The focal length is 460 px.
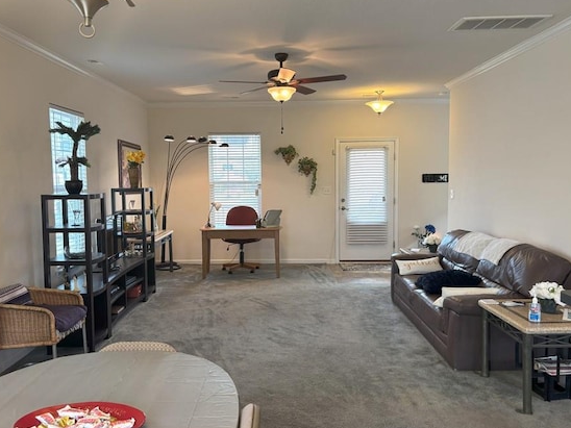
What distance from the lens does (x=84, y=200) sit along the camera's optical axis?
3.80 metres

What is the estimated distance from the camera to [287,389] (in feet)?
10.4

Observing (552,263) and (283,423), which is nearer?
(283,423)

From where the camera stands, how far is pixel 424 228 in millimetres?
7876

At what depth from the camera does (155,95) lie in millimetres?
6777

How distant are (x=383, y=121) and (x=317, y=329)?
442 cm

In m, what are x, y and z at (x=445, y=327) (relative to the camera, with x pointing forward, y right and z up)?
(3.62, 1.23, -0.88)

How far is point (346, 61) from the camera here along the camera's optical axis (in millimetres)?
4940

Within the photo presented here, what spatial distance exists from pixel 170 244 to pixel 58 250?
2.98m

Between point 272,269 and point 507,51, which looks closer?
point 507,51

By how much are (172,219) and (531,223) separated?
5.42 m

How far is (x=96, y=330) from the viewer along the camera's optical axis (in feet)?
13.7

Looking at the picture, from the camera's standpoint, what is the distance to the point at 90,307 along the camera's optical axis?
3.86 metres

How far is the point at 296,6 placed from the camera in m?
3.24

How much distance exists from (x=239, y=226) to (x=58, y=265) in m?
3.38

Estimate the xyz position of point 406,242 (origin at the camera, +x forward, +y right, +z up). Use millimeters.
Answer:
(7866, 2039, -475)

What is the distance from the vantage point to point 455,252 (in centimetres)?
509

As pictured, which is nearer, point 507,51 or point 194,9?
point 194,9

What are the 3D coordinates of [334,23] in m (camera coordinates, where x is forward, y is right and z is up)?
(3.63, 0.38, 1.48)

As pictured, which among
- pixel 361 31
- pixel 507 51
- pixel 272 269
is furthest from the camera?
pixel 272 269

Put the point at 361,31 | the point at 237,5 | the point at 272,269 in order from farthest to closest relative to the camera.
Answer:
1. the point at 272,269
2. the point at 361,31
3. the point at 237,5

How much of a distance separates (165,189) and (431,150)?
450 centimetres

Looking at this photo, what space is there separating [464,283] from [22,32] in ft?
14.1
